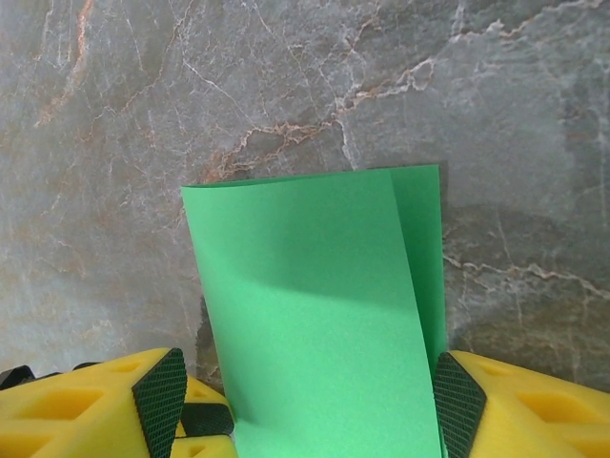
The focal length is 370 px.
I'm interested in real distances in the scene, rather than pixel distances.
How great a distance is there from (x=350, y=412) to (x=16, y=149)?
1.007 feet

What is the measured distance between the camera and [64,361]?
1.025ft

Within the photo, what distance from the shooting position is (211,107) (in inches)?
5.14

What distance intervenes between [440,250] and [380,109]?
37mm

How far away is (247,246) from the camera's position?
12.2cm

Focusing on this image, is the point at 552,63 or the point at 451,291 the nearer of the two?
the point at 552,63

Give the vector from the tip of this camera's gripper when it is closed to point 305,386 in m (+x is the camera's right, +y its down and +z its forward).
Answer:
(-0.002, 0.019, 0.032)

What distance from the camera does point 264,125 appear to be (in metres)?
0.116

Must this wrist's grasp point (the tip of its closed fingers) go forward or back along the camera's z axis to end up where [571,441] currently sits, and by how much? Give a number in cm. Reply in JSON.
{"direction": "back", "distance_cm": 3.6}

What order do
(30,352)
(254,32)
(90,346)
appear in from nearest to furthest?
(254,32), (90,346), (30,352)

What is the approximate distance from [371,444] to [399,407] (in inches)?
0.78

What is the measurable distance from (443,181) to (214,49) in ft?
0.288

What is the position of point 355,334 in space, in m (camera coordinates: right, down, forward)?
(0.013, 0.031, 0.106)

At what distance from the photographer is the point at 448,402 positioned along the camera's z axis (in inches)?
3.35

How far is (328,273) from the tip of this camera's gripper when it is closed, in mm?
26

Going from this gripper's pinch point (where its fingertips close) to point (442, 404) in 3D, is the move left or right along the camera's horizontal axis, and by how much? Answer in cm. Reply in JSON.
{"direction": "right", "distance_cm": 3.2}

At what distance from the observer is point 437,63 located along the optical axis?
0.081m

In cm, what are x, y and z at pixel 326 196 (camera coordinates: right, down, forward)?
(0.5, -0.8, 10.0)

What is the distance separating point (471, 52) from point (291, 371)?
0.351ft

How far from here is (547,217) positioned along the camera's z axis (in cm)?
7.4

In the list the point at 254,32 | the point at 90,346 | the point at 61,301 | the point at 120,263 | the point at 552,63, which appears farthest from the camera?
the point at 61,301

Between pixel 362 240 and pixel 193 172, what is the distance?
0.079 metres

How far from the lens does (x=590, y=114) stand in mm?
66

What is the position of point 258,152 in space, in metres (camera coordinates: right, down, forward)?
(-0.016, -0.024, 0.120)

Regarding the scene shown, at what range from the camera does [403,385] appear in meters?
0.100

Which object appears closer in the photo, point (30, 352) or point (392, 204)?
point (392, 204)
